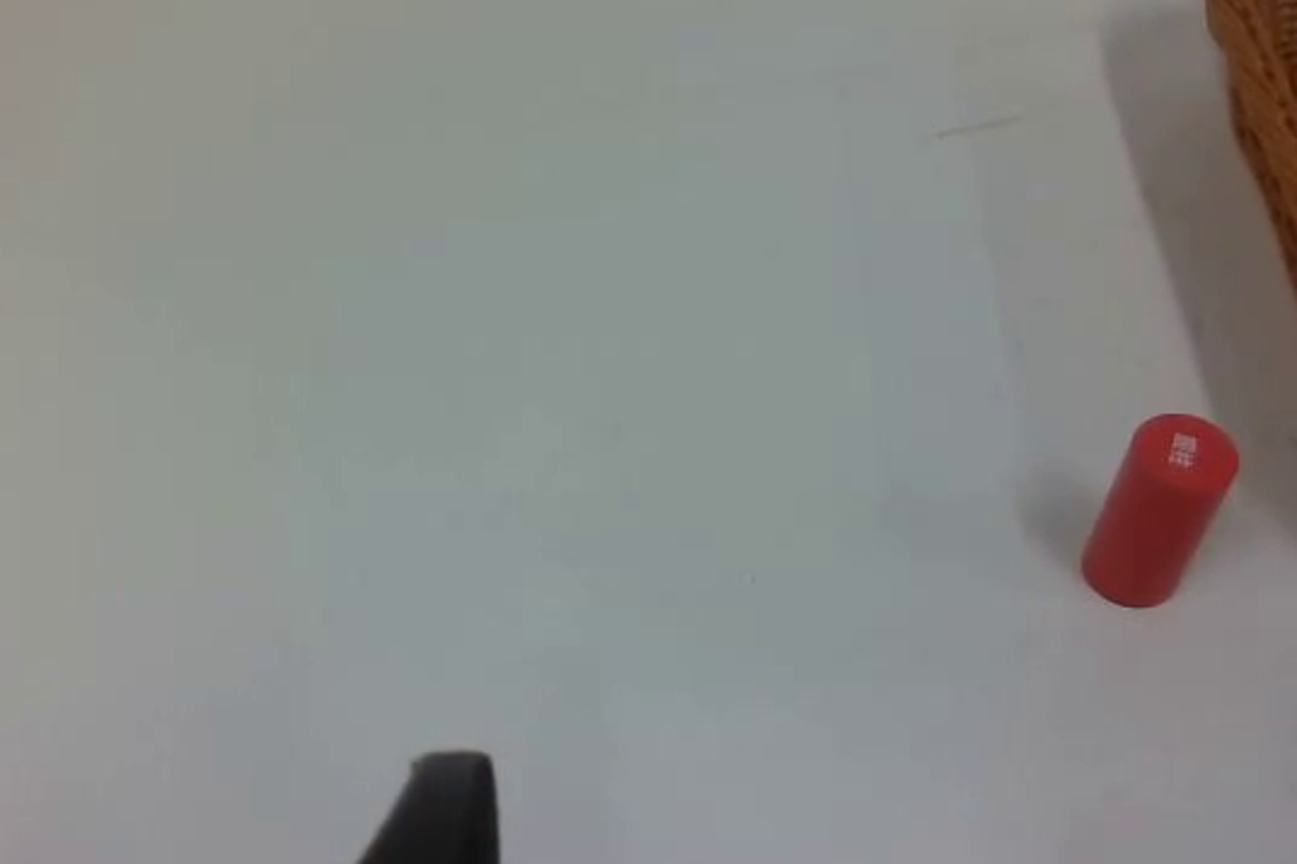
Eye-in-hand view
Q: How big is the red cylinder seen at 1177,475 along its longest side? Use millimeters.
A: 63 mm.
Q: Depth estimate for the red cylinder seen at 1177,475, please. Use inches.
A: 16.6 in.
